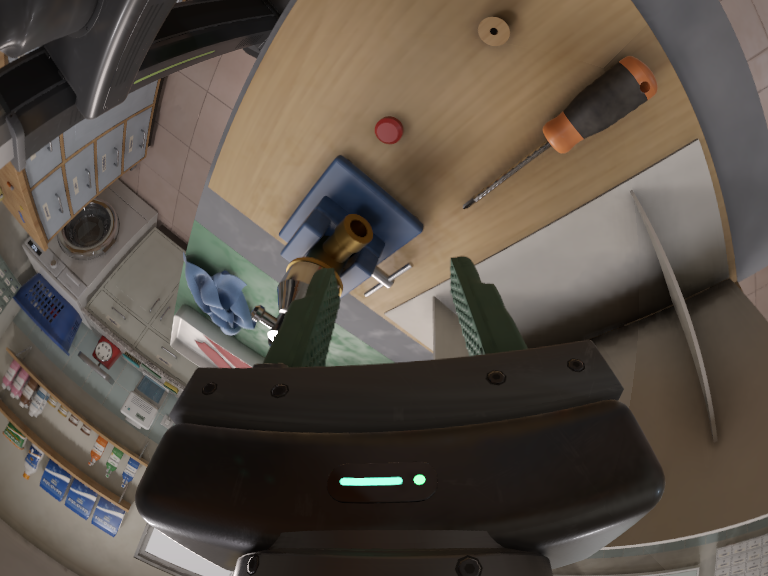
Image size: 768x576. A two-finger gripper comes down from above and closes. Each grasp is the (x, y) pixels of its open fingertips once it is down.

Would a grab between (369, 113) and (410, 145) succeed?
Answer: Yes

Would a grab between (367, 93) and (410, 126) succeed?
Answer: No

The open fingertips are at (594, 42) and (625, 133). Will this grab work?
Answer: Yes

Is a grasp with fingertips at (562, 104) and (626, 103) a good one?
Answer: No

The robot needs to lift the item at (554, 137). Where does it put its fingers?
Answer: [[573, 76], [614, 129]]

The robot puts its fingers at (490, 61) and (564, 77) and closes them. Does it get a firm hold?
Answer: No

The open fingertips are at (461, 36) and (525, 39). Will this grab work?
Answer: Yes

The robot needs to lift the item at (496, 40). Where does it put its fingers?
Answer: [[477, 53], [509, 8]]

